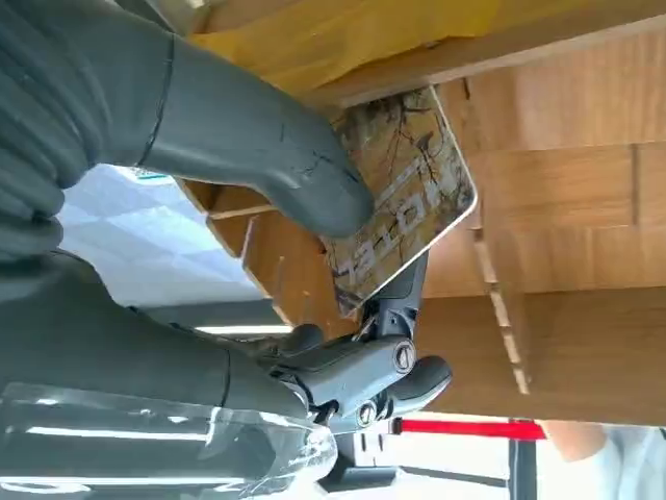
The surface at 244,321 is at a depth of 356.2 cm.
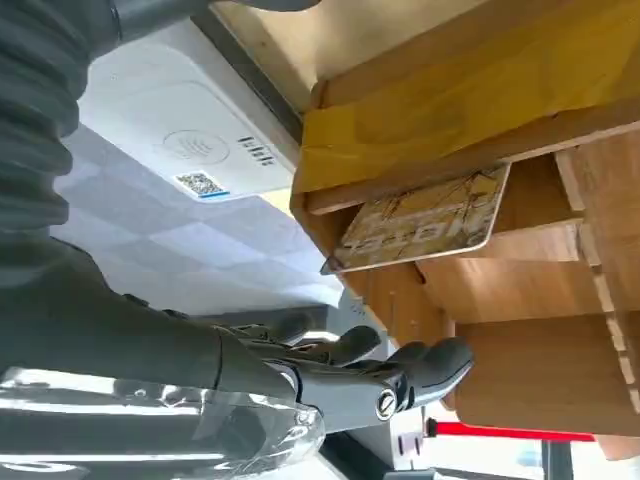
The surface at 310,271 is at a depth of 285.5 cm.
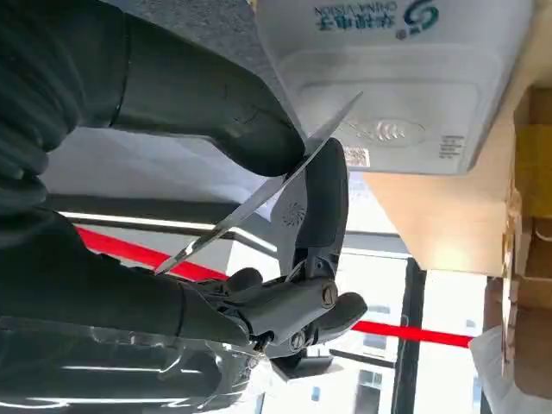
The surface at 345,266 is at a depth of 358.2 cm.
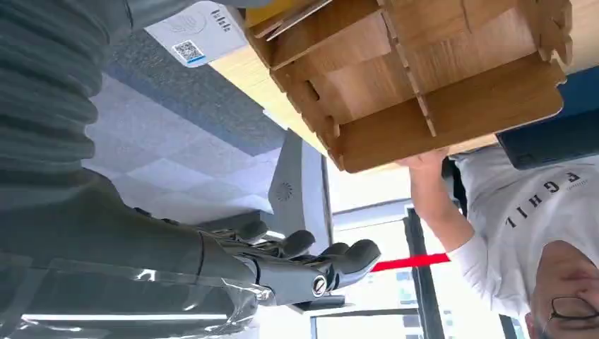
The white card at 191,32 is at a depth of 28.6 cm.
